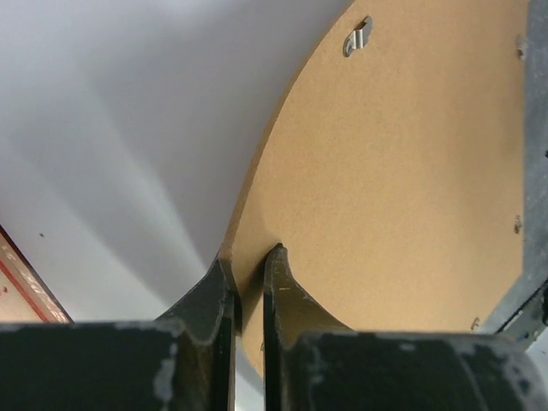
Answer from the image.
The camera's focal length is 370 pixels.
- lens-to-spot at pixel (264, 218) distance: 5.4 inches.
- the spot at pixel (264, 218) / the spot at pixel (282, 156) distance: 1.1 inches.
- farther target (the spot at pixel (378, 41), the spot at pixel (282, 156)): The spot at pixel (378, 41).
